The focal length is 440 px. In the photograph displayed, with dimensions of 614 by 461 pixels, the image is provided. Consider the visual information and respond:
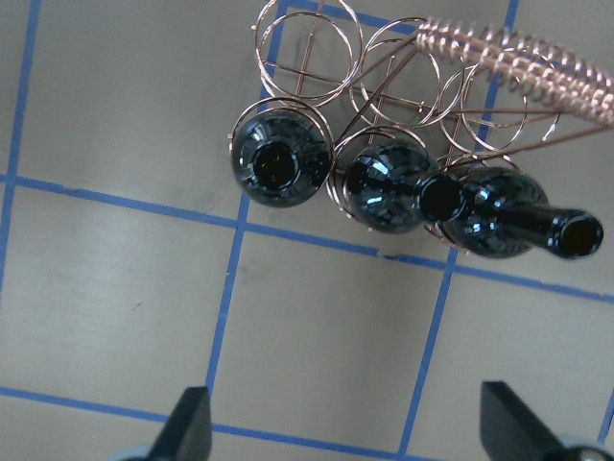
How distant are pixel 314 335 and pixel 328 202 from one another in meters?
0.153

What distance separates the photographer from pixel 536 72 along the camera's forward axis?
157mm

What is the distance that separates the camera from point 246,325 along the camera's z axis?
0.499 metres

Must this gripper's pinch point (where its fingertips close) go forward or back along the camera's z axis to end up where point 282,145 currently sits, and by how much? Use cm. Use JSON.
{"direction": "forward", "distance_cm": 6.2}

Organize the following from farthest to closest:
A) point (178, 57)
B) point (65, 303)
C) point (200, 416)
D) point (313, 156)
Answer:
point (65, 303)
point (178, 57)
point (313, 156)
point (200, 416)

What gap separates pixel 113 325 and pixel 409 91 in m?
0.411

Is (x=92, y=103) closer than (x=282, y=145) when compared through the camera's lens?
No

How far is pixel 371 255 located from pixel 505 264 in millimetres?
153

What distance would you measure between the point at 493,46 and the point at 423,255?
35.8 centimetres

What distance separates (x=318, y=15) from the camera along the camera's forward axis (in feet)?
1.490

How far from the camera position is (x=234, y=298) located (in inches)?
19.46

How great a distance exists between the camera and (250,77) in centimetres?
46.2

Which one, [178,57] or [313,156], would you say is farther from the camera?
[178,57]

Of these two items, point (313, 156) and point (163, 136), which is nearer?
point (313, 156)

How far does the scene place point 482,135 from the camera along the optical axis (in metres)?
0.479

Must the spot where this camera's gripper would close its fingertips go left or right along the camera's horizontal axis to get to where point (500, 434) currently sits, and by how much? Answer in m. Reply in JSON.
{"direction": "right", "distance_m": 0.044}

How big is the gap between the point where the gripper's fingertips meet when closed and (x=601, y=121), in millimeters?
142

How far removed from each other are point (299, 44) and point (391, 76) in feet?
0.332

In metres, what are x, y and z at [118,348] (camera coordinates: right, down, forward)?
(-0.218, 0.135, 0.496)

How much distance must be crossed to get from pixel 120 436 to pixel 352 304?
0.309 metres

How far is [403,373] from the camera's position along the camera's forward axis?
0.515 metres

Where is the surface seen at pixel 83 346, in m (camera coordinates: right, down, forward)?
(-0.256, 0.133, 0.494)

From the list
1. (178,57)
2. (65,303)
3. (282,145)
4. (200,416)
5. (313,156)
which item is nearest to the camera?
(200,416)

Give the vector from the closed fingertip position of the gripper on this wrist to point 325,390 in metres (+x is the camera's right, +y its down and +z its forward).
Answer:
(0.004, 0.129, 0.354)

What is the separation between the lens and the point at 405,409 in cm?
52.2

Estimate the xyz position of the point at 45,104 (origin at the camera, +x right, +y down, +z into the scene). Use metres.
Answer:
(-0.277, -0.127, 0.457)

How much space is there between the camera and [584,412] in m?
0.533
